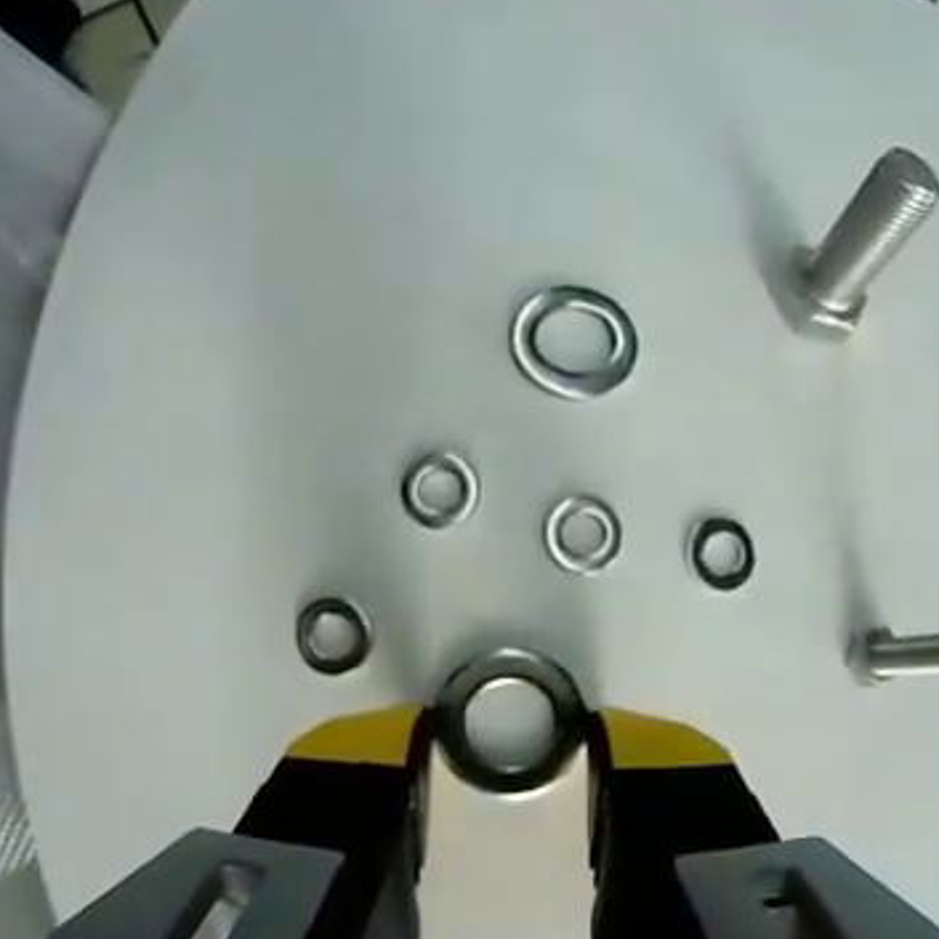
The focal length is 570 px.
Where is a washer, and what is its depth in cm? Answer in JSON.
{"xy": [575, 387], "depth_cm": 15.2}
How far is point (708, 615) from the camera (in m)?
0.133
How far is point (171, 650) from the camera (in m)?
0.130
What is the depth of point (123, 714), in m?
0.124
